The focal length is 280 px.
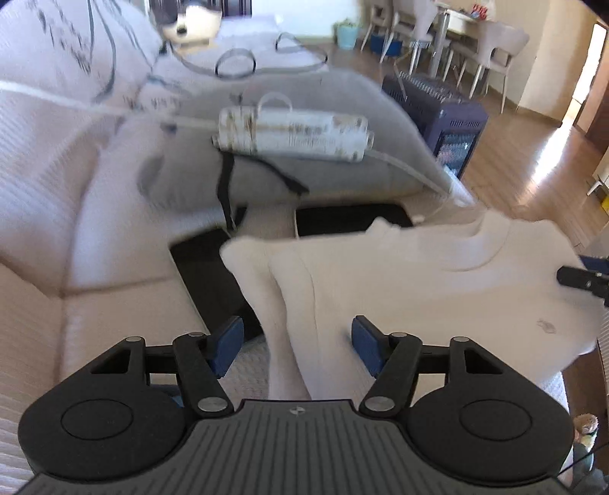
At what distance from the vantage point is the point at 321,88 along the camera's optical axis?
40.7 cm

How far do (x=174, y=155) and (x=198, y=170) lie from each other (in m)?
0.05

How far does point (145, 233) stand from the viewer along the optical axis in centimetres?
30.9

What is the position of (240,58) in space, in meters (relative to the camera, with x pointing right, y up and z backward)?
(-0.158, 0.556, -0.659)

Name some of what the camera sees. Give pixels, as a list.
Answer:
- cream sweater (418, 281)

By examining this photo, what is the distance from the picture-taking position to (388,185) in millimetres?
332

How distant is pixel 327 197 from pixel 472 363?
0.27 m

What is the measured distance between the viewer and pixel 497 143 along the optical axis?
1363mm

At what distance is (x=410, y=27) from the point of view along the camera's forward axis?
1636mm

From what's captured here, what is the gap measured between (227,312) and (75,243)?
236 mm

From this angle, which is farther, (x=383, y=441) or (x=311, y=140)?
(x=311, y=140)

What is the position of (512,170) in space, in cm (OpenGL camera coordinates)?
(120.5, 47.0, -119.9)

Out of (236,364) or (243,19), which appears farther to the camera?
(243,19)

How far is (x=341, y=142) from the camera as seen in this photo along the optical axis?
303 millimetres

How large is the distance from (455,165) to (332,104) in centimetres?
58.3

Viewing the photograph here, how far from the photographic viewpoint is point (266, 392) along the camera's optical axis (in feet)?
0.71

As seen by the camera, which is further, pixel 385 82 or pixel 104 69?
pixel 385 82

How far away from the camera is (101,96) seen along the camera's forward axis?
0.40 meters
